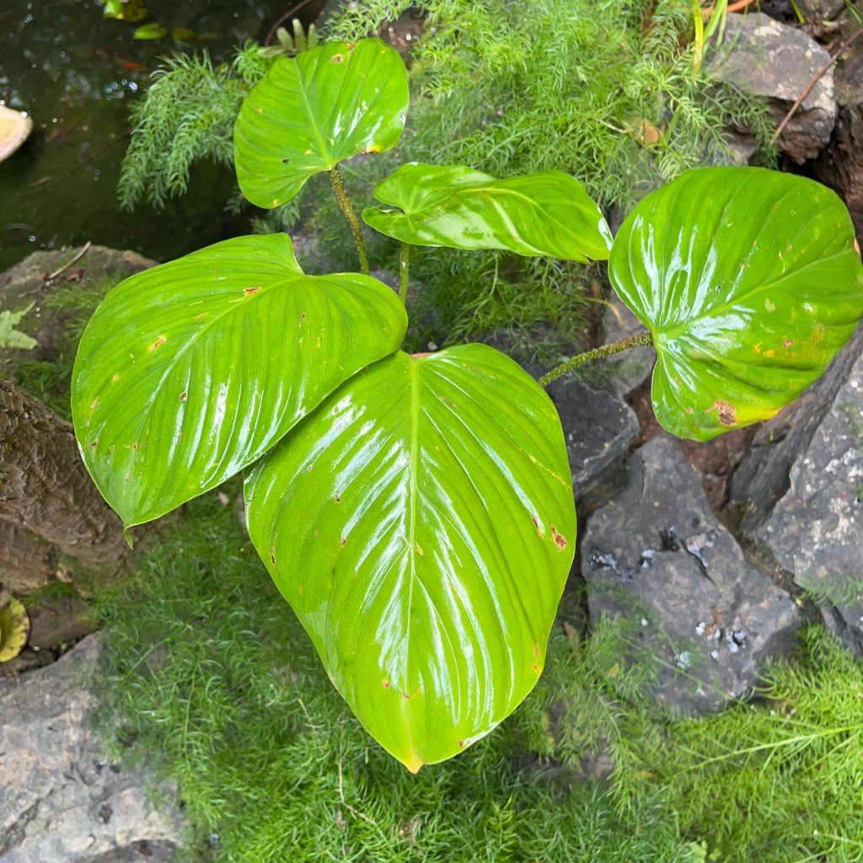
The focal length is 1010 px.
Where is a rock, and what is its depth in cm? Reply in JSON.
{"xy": [682, 585], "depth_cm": 86.6}
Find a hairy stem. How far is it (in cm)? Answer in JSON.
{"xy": [597, 356], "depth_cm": 72.3}
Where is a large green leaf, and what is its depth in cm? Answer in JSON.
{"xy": [422, 542], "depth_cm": 60.5}
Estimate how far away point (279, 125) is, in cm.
74.5
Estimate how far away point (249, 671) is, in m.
0.820
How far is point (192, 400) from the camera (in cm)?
62.4
